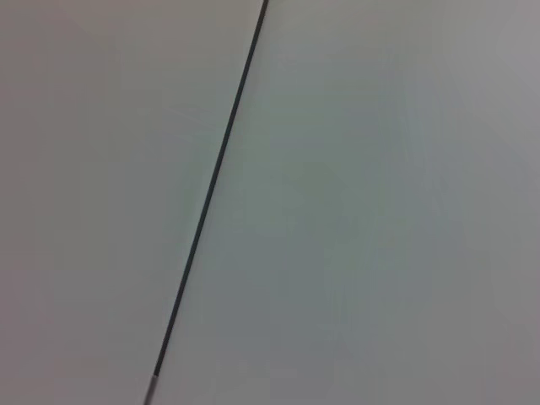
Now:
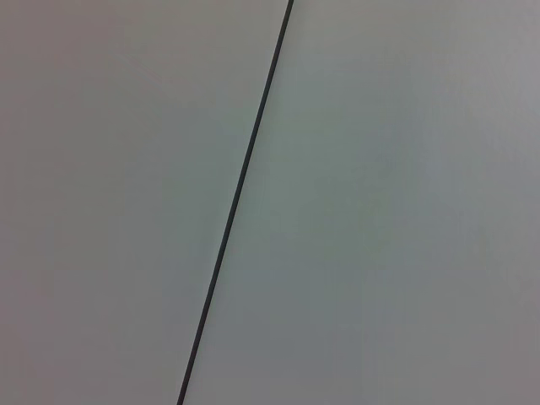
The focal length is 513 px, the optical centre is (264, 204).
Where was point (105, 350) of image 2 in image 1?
[80, 303]
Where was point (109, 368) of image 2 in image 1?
[83, 321]
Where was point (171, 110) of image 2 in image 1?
[150, 62]
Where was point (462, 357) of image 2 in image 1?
[437, 316]
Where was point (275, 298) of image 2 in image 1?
[253, 256]
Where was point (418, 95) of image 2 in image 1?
[403, 55]
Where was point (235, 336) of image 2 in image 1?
[212, 292]
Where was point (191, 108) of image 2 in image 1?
[170, 61]
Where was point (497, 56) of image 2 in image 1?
[484, 17]
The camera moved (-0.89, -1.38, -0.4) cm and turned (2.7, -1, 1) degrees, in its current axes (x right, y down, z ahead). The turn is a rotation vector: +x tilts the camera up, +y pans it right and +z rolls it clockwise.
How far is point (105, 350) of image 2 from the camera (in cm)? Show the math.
Same point in image 1: (80, 303)
Lens distortion: small
With the camera's turn undone = (80, 303) rotated by (-2.7, 1, -1) degrees = (90, 331)
Parallax in y = 331 - 350 = -19 px
Pixels from centre = 331 - 204 = 127 px
Depth = (focal length × move down - pixels from centre × move ahead) / parallax = (513 × (-1.38) - 127 × (-0.4)) / (-19) = (-707.94 - (-50.8)) / (-19) = -657.14 / (-19) = 34.6 cm
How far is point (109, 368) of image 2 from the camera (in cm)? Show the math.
Same point in image 1: (83, 321)
Lens distortion: small
With the camera's turn undone = (83, 321) rotated by (-2.7, 1, -1) degrees = (93, 349)
Parallax in y = 349 - 368 = -19 px
Pixels from centre = 349 - 204 = 145 px
Depth = (focal length × move down - pixels from centre × move ahead) / parallax = (513 × (-1.38) - 145 × (-0.4)) / (-19) = (-707.94 - (-58)) / (-19) = -649.94 / (-19) = 34.2 cm
